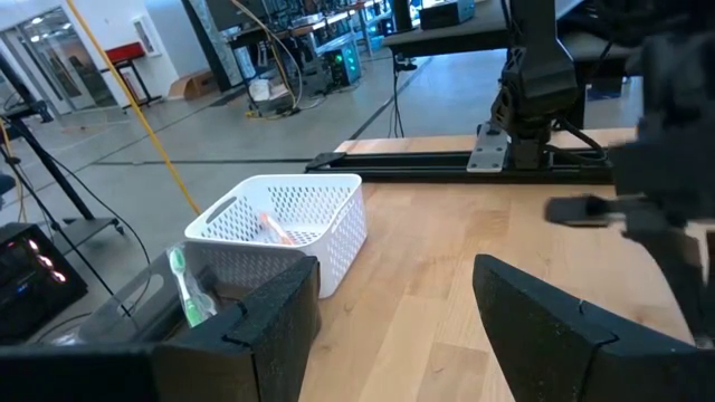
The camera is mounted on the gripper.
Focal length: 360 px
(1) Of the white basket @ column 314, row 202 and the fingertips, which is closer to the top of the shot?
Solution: The white basket @ column 314, row 202 is closer to the top edge than the fingertips.
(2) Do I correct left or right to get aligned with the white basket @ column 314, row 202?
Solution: Hmm, left.
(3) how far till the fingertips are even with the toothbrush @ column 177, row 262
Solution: Close to 25.9 centimeters.
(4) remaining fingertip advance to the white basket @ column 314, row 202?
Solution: 38.4 centimeters in the pointing direction.
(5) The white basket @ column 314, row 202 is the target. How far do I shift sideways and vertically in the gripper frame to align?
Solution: The gripper should go 7.6 centimeters left and 11.6 centimeters down.
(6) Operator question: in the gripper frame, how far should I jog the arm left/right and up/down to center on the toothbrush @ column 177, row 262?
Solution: The sideways and vertical offset from the gripper's axis to the toothbrush @ column 177, row 262 is 21.6 centimeters left and 14.3 centimeters down.
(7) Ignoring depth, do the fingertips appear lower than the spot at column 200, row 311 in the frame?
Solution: No.
